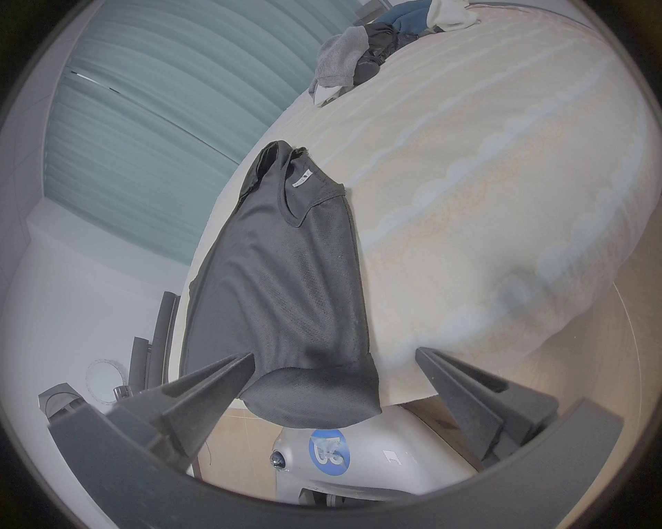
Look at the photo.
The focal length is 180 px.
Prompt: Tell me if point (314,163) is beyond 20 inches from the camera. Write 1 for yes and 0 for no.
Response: 0

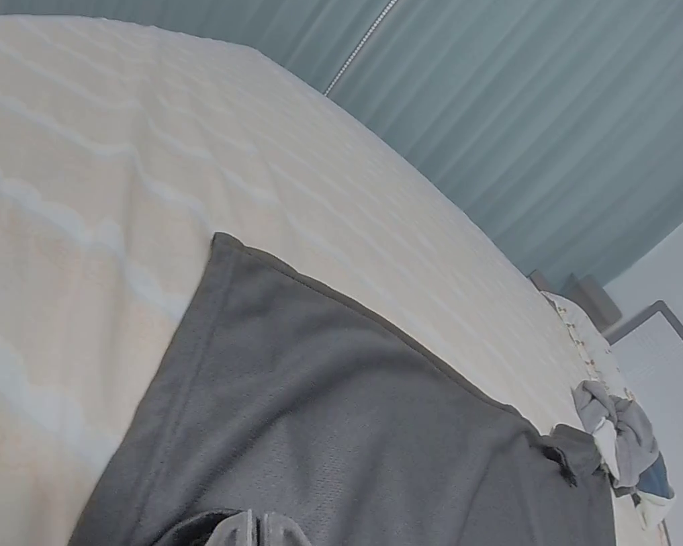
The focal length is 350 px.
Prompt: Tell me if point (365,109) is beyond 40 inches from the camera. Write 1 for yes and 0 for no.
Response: 1

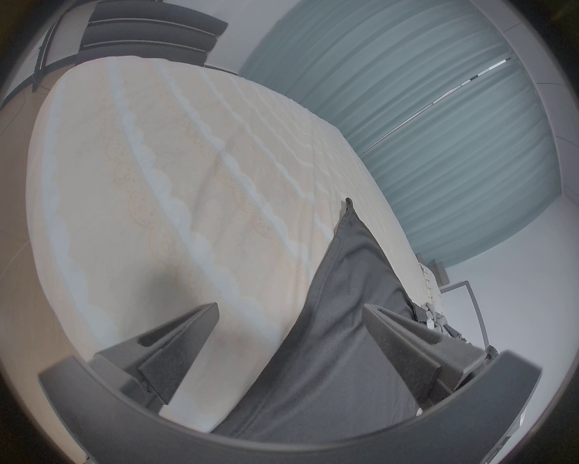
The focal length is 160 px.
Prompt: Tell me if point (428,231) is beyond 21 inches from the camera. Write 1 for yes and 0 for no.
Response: 1

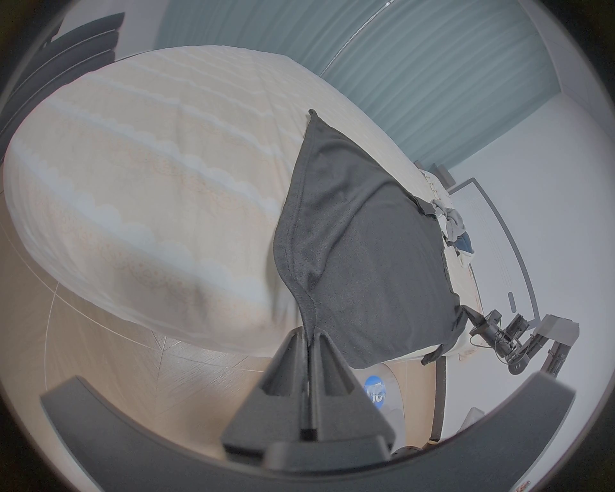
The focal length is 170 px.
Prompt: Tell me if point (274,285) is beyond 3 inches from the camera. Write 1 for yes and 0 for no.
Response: 1

